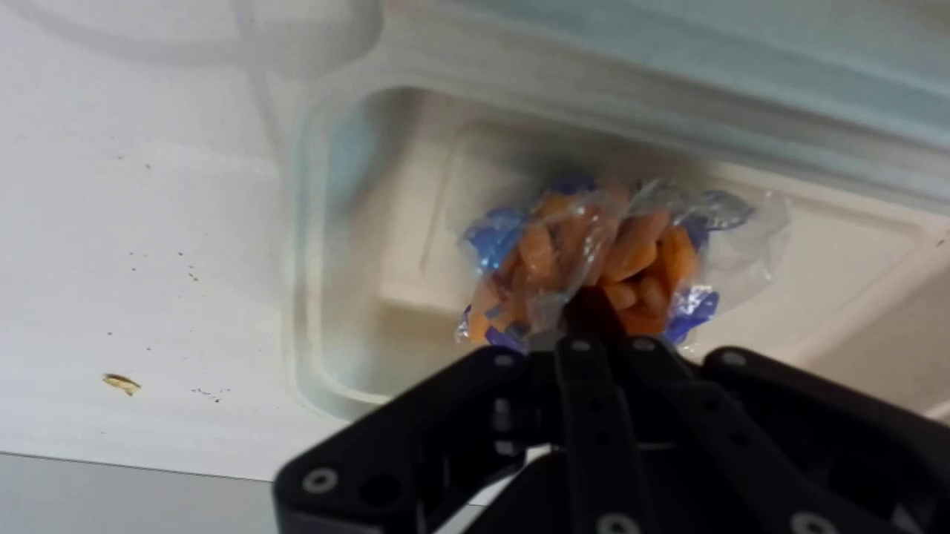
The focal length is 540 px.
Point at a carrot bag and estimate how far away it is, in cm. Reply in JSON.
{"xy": [677, 249], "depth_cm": 17.1}
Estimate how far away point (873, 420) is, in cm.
9.9
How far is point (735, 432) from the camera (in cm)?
9.0
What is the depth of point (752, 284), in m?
0.205
